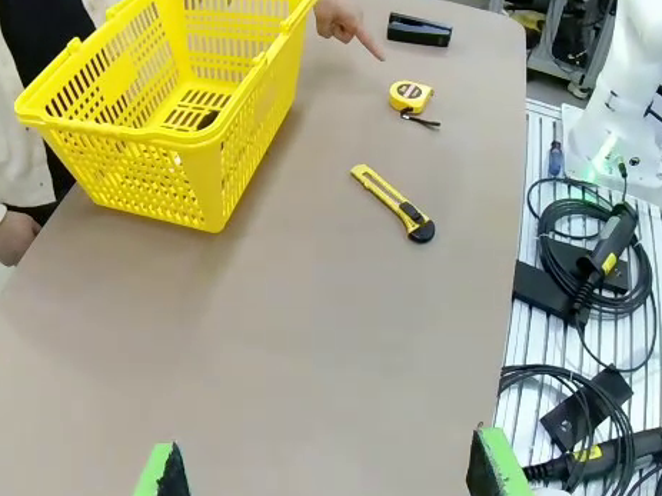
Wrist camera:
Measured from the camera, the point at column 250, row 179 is 671 mm away.
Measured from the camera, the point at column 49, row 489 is 425 mm away.
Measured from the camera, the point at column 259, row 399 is 496 mm away.
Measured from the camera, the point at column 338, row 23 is 732 mm away.
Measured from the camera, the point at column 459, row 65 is 857 mm away.
